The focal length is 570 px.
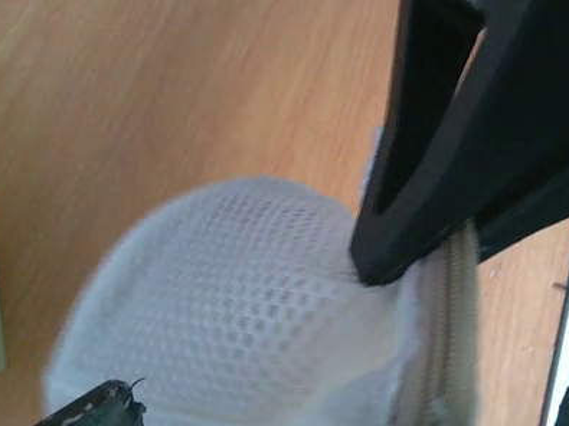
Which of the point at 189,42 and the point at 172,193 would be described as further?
the point at 189,42

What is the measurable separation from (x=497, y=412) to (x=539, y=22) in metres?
0.371

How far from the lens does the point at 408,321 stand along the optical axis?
106 mm

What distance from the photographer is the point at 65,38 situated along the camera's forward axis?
1.640 feet

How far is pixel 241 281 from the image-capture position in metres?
0.149

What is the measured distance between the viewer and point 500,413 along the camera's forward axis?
1.265 feet

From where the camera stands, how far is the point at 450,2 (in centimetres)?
11.6

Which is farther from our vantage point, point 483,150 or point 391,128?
point 391,128

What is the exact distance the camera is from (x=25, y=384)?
1.334 ft

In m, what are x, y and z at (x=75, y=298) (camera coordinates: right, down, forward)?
(-0.150, 0.062, 0.426)

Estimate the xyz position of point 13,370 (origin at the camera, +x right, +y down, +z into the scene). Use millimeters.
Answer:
(-186, 109, 410)

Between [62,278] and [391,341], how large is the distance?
14.58 inches

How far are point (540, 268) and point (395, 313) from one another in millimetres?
355

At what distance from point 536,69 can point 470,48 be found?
0.043m

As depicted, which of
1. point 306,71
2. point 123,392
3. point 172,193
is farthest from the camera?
point 306,71

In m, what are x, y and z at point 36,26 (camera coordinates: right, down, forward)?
(-0.210, -0.159, 0.504)

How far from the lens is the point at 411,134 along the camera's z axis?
0.123 m

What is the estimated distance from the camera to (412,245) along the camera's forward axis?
0.110 m

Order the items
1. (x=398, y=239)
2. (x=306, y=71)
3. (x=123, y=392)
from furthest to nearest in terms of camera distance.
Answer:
(x=306, y=71) → (x=398, y=239) → (x=123, y=392)

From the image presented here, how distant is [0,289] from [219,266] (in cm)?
33.4

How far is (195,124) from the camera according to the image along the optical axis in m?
0.469

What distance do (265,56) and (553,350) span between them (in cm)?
33.2

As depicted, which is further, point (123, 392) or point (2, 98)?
point (2, 98)
